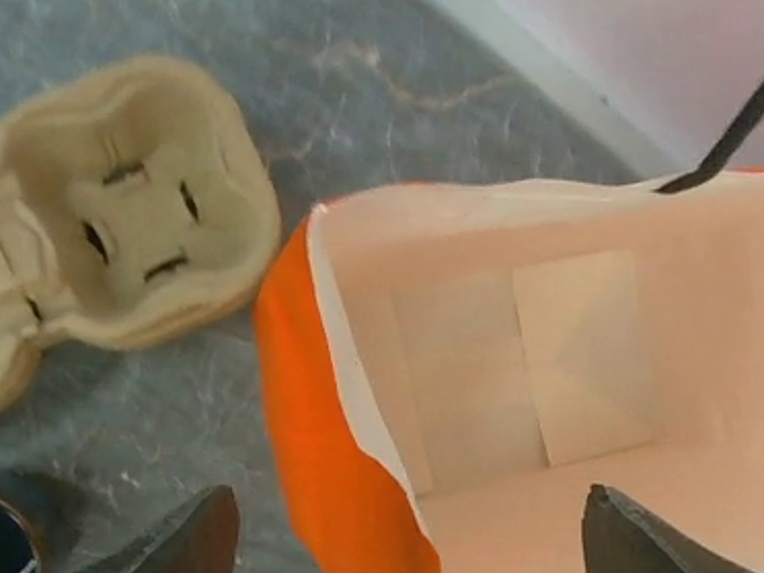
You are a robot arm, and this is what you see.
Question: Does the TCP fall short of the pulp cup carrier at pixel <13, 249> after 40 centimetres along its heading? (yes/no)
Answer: no

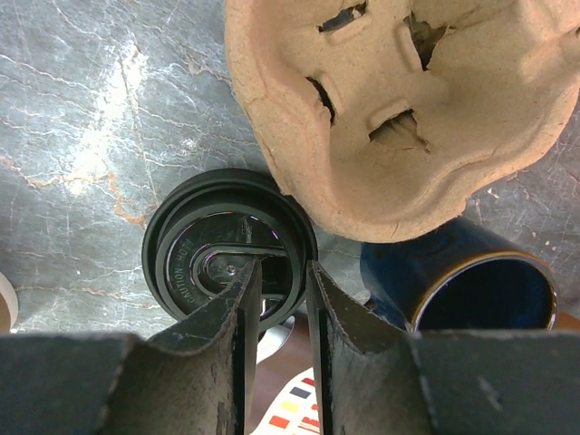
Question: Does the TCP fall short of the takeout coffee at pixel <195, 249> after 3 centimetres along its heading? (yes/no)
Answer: no

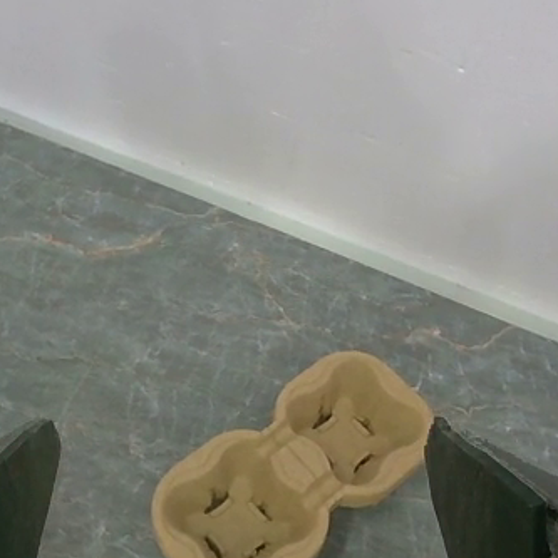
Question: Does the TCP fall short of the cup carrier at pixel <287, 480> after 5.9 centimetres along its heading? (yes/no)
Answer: yes

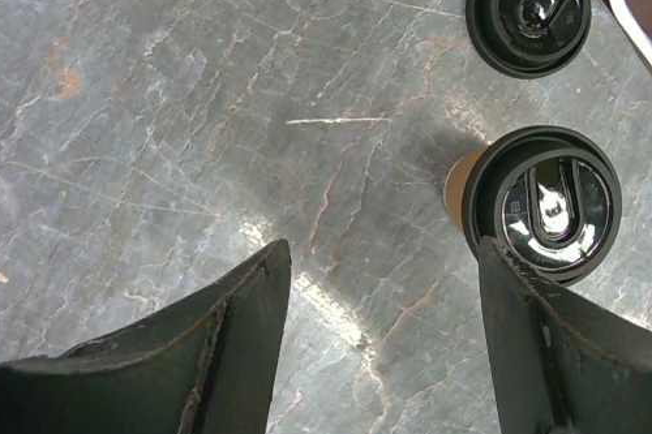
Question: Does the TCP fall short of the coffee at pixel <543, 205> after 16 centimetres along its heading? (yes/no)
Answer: no

